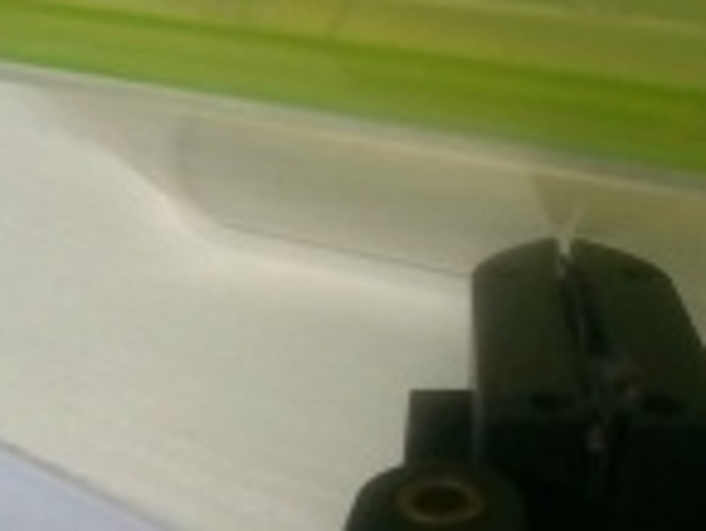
Q: Is the surface at [323, 362] at a shallower depth than the surface at [430, 436]? (Y/N)
A: N
Q: Depth estimate for the surface at [36, 226], please. Measure in cm. Leave out the unit.
A: 15.3
Q: Guess how far the surface at [236, 343] is from the lens. Measure in cm. Leave out the unit.
A: 13.5
Q: Guess how far the surface at [382, 416] is from the lens. Measure in cm. Leave out the unit.
A: 12.4
Q: From this vantage point, how far off is the surface at [640, 226] in cm? Leave out the unit.
A: 9.6
Q: Checking: how far is the surface at [684, 479] from my camera right now in cm? Leave out the unit.
A: 7.5
